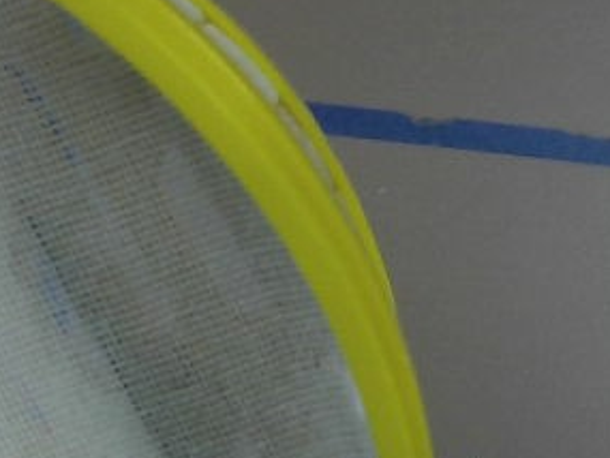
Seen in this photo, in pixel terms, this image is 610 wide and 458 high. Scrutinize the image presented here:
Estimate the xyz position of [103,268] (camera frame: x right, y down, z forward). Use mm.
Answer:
(-33, 6, 166)

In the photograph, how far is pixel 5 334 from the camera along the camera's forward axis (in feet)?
0.561

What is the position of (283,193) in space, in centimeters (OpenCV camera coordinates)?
(-0.3, -0.4, 11.7)

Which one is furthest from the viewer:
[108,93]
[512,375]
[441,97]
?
[512,375]

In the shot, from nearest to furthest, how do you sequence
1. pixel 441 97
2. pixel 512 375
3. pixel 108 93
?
1. pixel 108 93
2. pixel 441 97
3. pixel 512 375

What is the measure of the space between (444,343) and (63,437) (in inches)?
6.90

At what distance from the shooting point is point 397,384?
12.8 centimetres

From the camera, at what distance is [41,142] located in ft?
0.523

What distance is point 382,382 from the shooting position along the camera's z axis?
12.7 cm

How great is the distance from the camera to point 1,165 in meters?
0.162

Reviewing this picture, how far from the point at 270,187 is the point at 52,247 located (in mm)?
63

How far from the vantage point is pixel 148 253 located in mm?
164

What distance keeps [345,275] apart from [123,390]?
66mm

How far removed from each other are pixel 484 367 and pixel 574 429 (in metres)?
0.038

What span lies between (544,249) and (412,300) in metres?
0.046

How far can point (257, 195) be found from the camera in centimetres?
11.9

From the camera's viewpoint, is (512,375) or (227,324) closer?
(227,324)

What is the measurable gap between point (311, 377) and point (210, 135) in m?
0.060

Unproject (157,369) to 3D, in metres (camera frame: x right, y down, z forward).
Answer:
(-0.025, 0.024, 0.170)

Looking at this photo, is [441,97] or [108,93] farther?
[441,97]

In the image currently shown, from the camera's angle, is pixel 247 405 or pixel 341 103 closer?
pixel 247 405

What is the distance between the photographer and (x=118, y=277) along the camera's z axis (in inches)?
6.54

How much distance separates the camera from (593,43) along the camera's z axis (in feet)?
0.960
